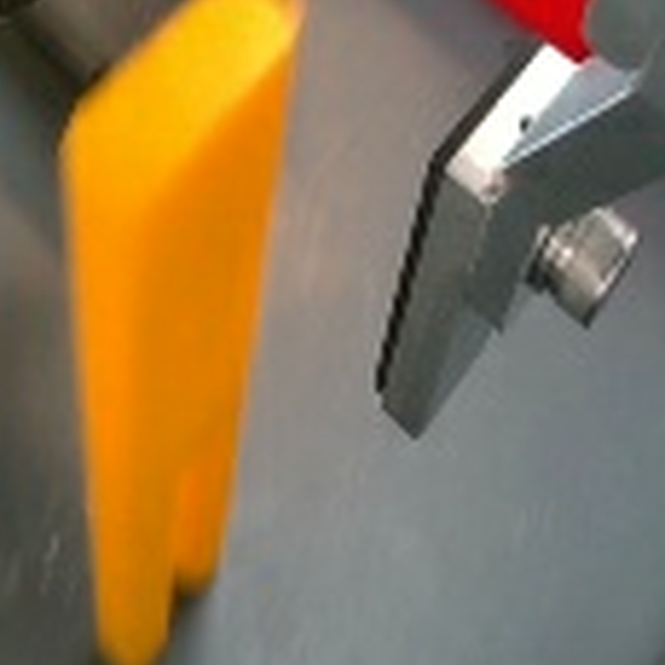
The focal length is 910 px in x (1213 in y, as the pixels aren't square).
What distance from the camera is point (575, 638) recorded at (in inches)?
10.48

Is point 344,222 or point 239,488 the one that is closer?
point 239,488

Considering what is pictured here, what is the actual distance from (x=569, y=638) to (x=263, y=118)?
17.4 centimetres

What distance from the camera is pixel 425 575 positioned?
0.266 m

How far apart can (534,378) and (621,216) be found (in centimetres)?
6.6

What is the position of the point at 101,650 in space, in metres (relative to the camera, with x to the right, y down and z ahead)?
(-0.062, 0.065, 0.238)

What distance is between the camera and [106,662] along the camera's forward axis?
0.237 metres

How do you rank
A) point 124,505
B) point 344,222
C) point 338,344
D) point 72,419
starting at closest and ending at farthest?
point 124,505 → point 72,419 → point 338,344 → point 344,222

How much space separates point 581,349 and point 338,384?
0.265 ft

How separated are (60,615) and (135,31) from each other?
6.62 inches

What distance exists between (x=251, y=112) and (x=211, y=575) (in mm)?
140

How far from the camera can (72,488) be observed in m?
0.256

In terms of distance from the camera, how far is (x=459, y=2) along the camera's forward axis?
0.373 metres

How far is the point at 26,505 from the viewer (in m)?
0.251

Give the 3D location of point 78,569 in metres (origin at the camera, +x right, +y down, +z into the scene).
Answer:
(-0.071, 0.050, 0.246)

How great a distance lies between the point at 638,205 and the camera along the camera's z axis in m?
0.341

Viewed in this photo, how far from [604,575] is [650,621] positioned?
1.5 centimetres

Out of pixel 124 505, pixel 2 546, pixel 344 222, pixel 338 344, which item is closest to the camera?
pixel 124 505

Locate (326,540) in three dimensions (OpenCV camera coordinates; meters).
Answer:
(-0.002, 0.045, 0.264)

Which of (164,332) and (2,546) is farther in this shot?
(2,546)

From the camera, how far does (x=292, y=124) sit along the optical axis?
0.331 meters

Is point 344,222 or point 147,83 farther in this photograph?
point 344,222

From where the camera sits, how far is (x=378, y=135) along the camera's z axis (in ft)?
1.101
